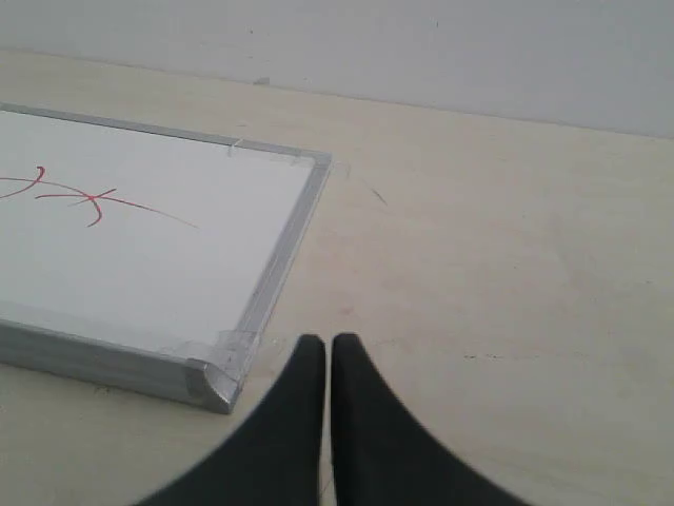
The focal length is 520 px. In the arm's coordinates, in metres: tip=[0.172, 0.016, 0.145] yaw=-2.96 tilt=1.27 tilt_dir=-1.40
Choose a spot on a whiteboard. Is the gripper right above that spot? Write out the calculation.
Whiteboard: at (151, 237)
Spot straight below the gripper: below the picture
Offset right in the picture ≈ -0.136 m
Offset up in the picture ≈ 0.249 m
Picture right, in the arm's axes = (cos(yaw), sin(yaw)) = (cos(-2.96), sin(-2.96)) = (-0.984, -0.181)
Picture up, in the arm's axes = (-sin(yaw), cos(yaw)) = (0.181, -0.984)
Move = offset right × picture right + offset up × picture up = -0.136 × (-0.984, -0.181) + 0.249 × (0.181, -0.984) = (0.179, -0.220) m
Target = tip + move = (0.172, 0.016) + (0.179, -0.220) = (0.351, -0.204) m
Length of the move = √(0.179² + (-0.220)²) = 0.284 m
Lined up (within 0.02 m)? 0.284 ≥ 0.02, so no
